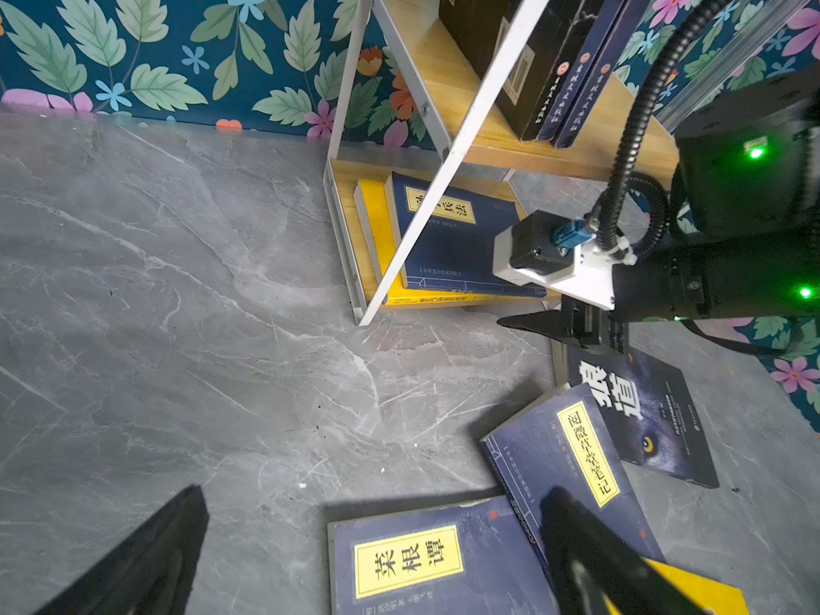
Holding the navy book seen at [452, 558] still, which way must the gripper be shifted, right or left as the camera sees it, to end up at the navy book? right
If the gripper needs to reach the navy book, does it go right or left from the camera's viewpoint? right
